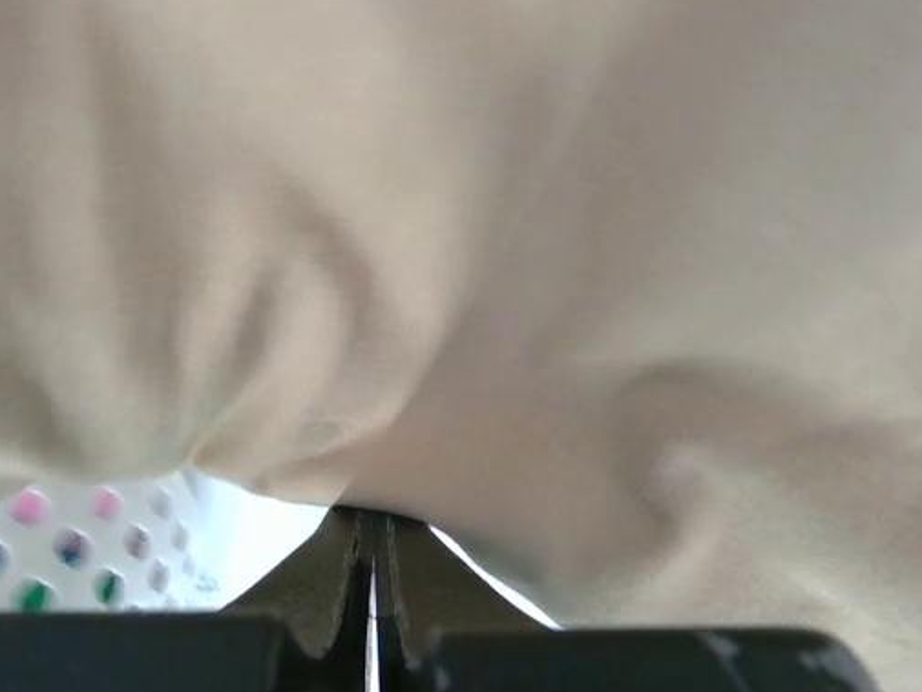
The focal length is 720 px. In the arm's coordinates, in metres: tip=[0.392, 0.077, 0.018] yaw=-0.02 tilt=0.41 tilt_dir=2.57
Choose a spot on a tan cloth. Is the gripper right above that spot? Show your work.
Tan cloth: at (50, 168)
Going straight down, the gripper lands at: (383, 472)
Offset right in the picture ≈ -0.064 m
Offset up in the picture ≈ 0.060 m
Picture right, in the arm's axes = (cos(yaw), sin(yaw)) = (cos(-0.02), sin(-0.02)) = (1.000, -0.020)
Picture up, in the arm's axes = (-sin(yaw), cos(yaw)) = (0.020, 1.000)
Move = offset right × picture right + offset up × picture up = -0.064 × (1.000, -0.020) + 0.060 × (0.020, 1.000) = (-0.063, 0.061) m
New position = tip + move = (0.392, 0.077) + (-0.063, 0.061) = (0.329, 0.138) m
Distance to move = √((-0.063)² + 0.061²) = 0.088 m
Lined up (within 0.02 m)? 0.088 ≥ 0.02, so no
